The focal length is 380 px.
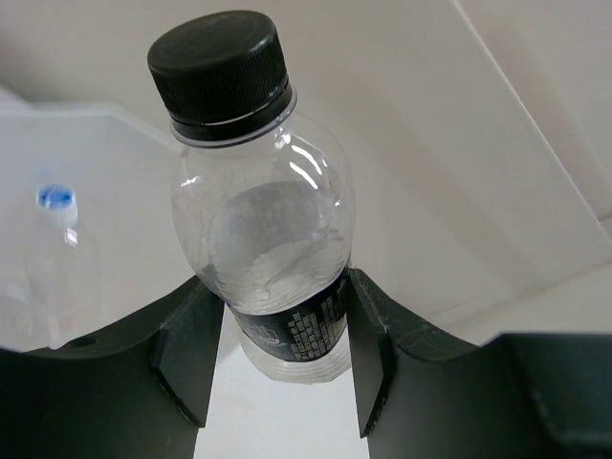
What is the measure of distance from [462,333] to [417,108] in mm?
671

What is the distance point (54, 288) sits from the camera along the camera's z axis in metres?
0.378

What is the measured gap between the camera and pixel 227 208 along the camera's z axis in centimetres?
9.8

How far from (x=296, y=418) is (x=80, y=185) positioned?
51.7cm

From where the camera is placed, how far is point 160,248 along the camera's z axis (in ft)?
1.205

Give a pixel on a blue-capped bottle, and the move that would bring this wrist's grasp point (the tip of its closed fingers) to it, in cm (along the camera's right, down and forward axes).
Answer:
(56,200), offset (-19.7, -4.4, 16.1)

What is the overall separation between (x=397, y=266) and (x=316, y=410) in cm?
34.5

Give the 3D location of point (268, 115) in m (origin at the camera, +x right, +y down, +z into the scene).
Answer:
(-0.007, -0.027, 0.086)

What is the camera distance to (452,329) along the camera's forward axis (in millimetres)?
1004

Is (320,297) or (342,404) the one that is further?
(342,404)

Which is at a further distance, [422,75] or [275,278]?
[422,75]

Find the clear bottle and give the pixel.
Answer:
(259, 220)

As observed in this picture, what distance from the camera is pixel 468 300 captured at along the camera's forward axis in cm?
91.1

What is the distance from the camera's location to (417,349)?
0.226 feet

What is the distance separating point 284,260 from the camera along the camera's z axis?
0.106m

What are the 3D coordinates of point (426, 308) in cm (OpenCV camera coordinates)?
(32.3, 19.0, 94.4)

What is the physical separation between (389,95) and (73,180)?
0.428 metres

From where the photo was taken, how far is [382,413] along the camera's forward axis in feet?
0.268

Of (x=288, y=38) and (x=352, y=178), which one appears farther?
(x=352, y=178)
